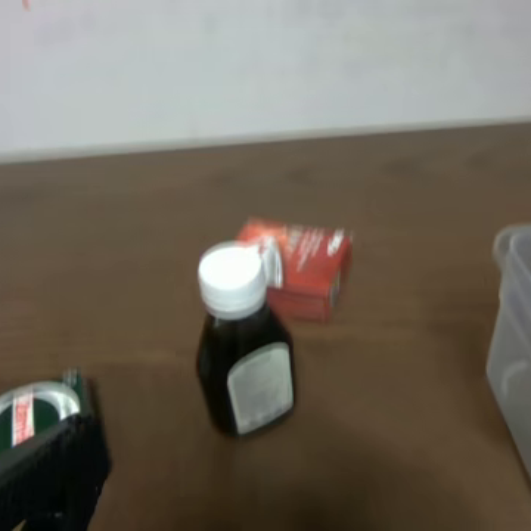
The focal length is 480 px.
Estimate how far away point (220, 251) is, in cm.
22.4
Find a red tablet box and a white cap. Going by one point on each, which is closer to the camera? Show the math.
Red tablet box: pixel (306, 251), depth ≈ 34.9 cm
White cap: pixel (233, 285), depth ≈ 20.9 cm
Compare the depths: 20.9 < 34.9
Answer: white cap
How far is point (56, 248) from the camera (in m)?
0.42
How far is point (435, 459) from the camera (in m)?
0.26
